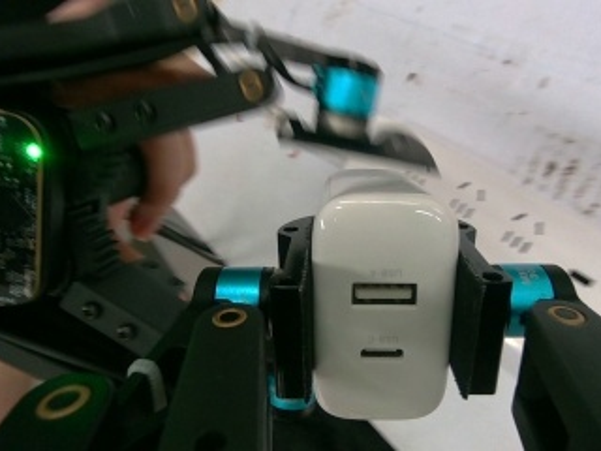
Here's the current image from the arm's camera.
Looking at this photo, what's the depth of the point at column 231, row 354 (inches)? Its depth is about 2.4 inches.
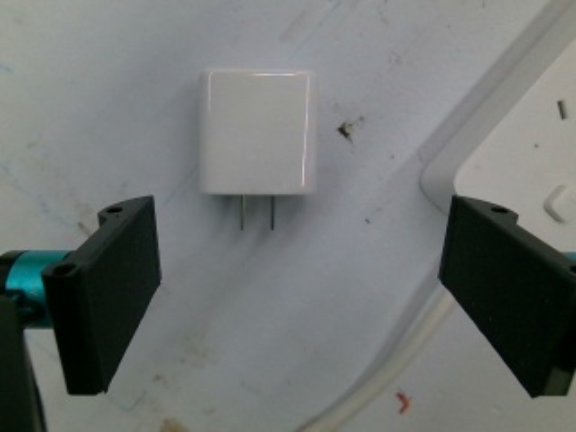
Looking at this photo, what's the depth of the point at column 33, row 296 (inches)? Its depth is about 2.9 inches.
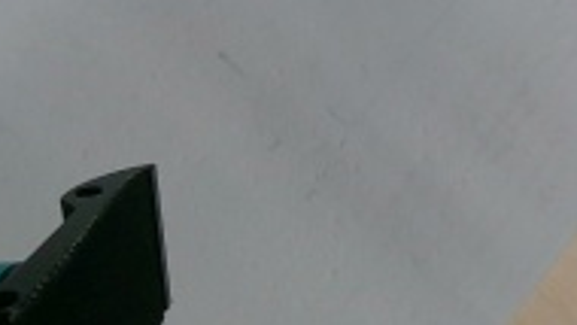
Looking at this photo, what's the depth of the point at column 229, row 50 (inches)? Its depth is about 11.4 inches.
